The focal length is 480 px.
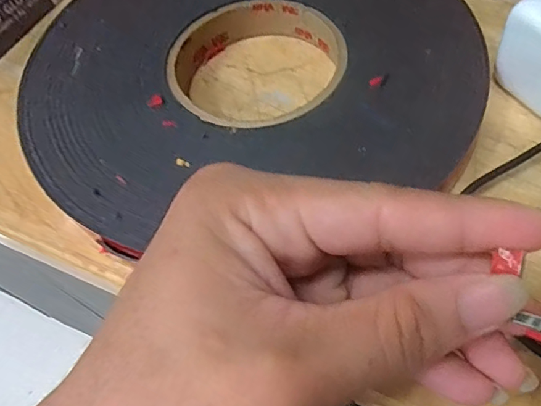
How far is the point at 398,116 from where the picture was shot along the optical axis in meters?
0.204

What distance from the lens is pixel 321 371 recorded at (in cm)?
10.5

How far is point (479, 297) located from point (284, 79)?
0.169m

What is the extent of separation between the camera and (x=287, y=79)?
253mm

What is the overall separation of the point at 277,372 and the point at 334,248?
3.6 centimetres

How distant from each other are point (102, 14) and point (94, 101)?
5.9 cm

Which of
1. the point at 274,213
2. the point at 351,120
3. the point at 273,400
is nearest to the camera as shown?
the point at 273,400

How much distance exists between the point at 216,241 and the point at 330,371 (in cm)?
4.3

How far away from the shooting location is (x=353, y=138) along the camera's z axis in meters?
0.200

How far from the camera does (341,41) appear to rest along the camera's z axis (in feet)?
0.770

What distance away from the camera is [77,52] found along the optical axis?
0.849ft

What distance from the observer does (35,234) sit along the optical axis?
22.9 cm

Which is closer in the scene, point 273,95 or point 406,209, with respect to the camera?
point 406,209

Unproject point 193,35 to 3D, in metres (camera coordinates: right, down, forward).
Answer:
(-0.034, -0.080, 0.256)

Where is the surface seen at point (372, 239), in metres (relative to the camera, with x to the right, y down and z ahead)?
(0.027, 0.010, 0.121)

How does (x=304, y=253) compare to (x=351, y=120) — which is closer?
(x=304, y=253)

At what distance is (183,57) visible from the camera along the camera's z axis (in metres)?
0.254

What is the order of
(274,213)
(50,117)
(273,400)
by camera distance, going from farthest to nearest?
(50,117) → (274,213) → (273,400)

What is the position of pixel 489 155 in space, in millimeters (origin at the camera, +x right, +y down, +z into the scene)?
(101, -22, 208)

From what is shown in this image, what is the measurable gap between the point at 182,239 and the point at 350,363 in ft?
0.171

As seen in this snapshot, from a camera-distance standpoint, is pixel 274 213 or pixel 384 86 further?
pixel 384 86

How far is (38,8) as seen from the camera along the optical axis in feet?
0.997
